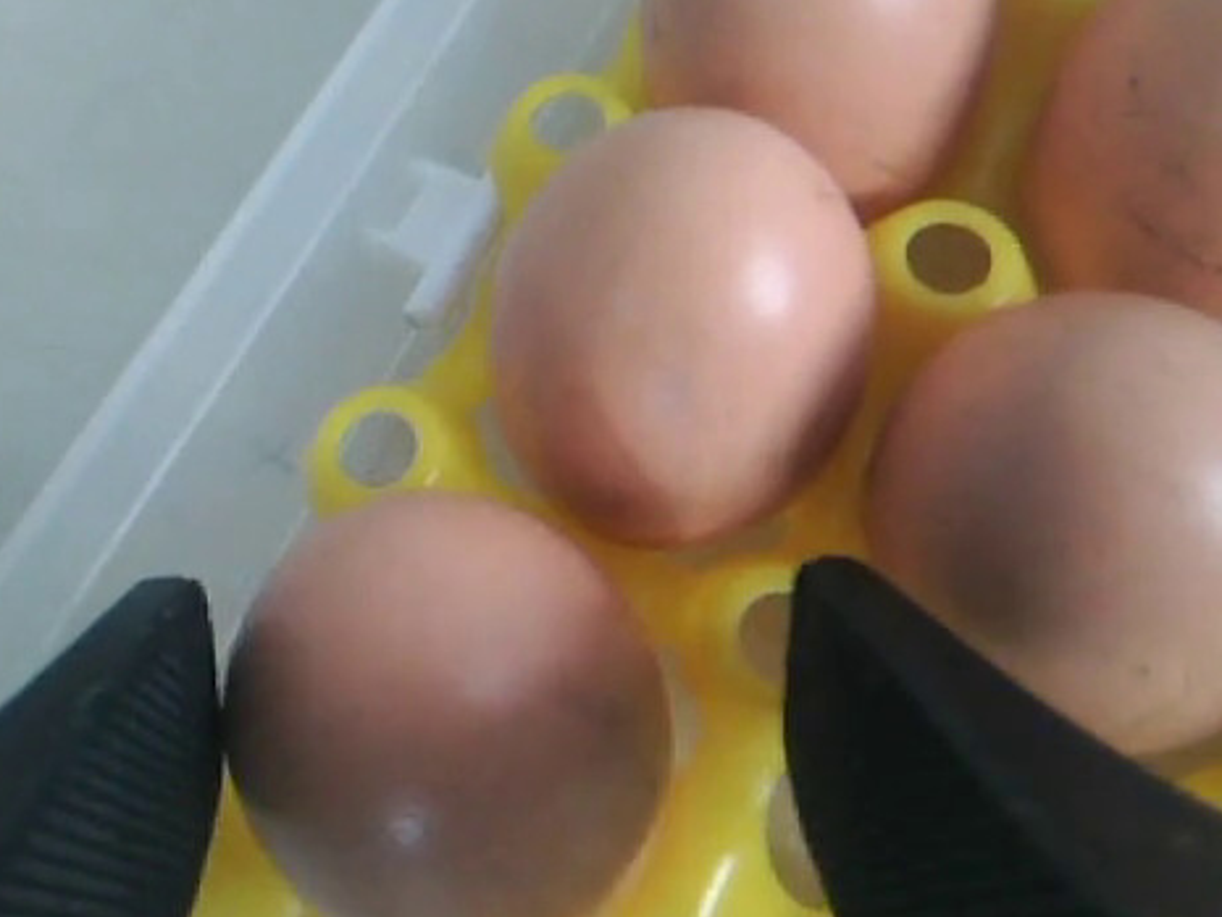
Question: For a two-finger grasp, how wide is the egg at (448, 721)?
(A) 4.1 cm
(B) 2.0 cm
(C) 0.9 cm
Answer: A

Question: Estimate how far from the lens the tray at (369, 447) is.
(A) 23.6 cm
(B) 35.3 cm
(C) 15.7 cm
Answer: C

Question: Tell me how far it is between the egg at (448, 721) and the tray at (369, 447).
(A) 2.7 cm
(B) 1.4 cm
(C) 5.2 cm
(D) 10.0 cm
Answer: C

Question: What's the depth to the egg at (448, 721)?
(A) 11.0 cm
(B) 5.6 cm
Answer: A

